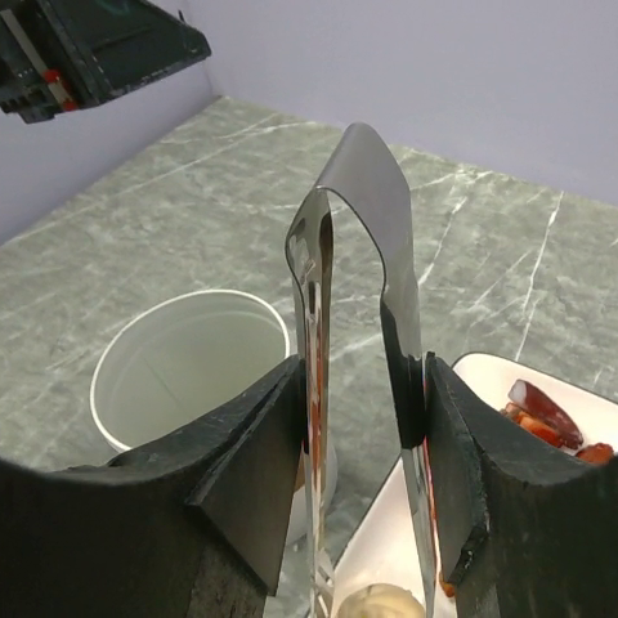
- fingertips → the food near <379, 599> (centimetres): 21
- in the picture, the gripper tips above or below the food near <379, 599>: above
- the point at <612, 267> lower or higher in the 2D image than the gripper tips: higher
